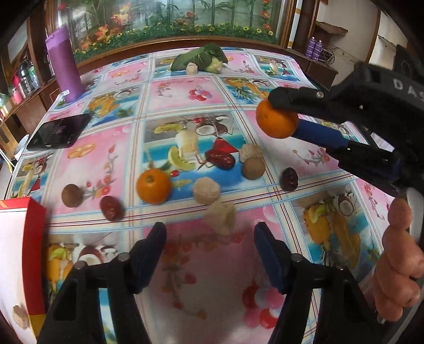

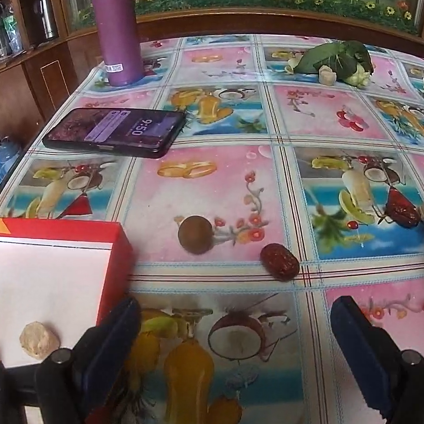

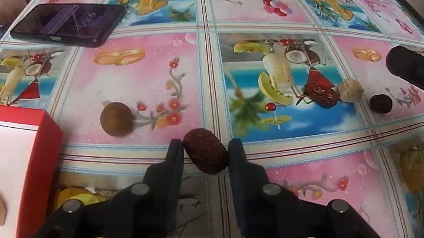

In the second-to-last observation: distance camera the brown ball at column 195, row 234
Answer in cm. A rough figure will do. 18
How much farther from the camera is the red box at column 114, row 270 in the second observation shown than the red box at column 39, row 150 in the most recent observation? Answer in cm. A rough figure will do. 3
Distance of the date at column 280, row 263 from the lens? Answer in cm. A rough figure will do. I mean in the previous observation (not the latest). 17
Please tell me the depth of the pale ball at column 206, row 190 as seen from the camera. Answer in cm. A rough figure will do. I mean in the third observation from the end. 14
